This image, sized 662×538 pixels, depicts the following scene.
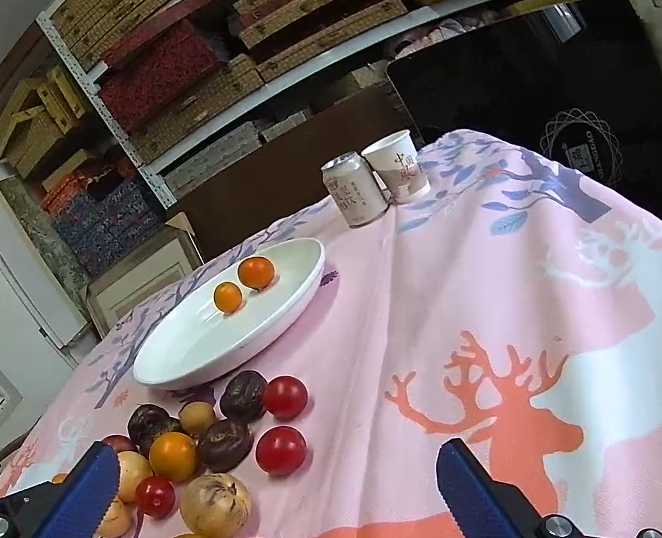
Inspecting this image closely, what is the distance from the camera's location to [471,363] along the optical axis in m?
0.211

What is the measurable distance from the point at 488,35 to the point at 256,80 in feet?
2.433

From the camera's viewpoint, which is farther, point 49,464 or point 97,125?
point 97,125

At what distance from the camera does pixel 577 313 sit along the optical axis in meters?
0.193

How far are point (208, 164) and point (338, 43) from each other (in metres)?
0.627

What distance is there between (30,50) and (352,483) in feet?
6.645

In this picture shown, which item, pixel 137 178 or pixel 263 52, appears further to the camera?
pixel 137 178

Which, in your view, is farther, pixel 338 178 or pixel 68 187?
pixel 68 187

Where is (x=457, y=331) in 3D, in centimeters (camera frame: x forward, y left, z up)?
(23.7, -8.0, -3.6)

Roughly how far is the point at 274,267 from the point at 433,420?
342mm

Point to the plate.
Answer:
(176,364)

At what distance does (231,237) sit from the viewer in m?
1.368

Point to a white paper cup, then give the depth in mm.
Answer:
[398, 164], 490 mm

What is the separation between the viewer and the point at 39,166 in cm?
139.6

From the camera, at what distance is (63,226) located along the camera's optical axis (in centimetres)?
151.5

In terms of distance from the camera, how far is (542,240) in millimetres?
268

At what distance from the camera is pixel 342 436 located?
0.692ft

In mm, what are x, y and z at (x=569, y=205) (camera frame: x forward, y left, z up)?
(284, -199, 60)

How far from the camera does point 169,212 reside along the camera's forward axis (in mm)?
1385
